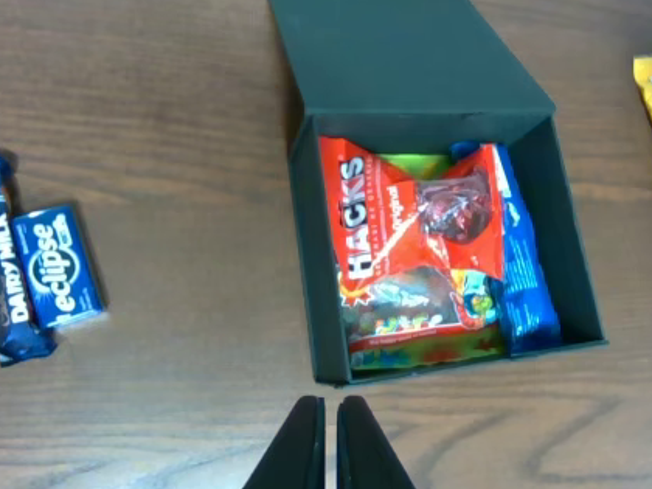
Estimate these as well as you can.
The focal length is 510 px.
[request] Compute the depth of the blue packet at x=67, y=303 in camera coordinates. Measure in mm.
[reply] 331 millimetres.
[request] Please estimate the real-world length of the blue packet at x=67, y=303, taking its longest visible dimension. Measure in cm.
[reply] 7.9 centimetres.
